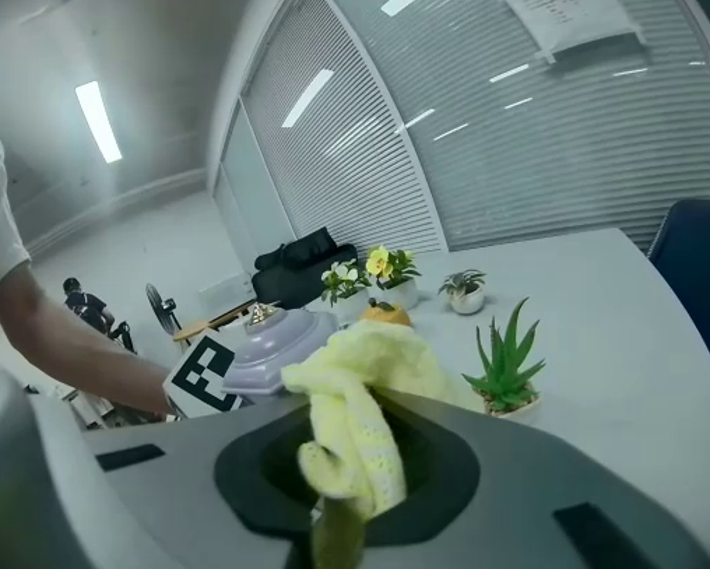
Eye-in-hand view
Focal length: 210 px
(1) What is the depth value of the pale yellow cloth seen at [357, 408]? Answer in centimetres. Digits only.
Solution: 7.5
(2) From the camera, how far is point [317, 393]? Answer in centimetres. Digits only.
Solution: 8.4
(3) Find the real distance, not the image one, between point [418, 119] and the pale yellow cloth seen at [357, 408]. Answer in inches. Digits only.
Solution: 35.1
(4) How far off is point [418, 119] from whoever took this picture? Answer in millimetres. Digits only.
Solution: 637
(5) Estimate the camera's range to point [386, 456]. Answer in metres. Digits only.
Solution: 0.063
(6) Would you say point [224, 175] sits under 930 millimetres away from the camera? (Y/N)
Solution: N
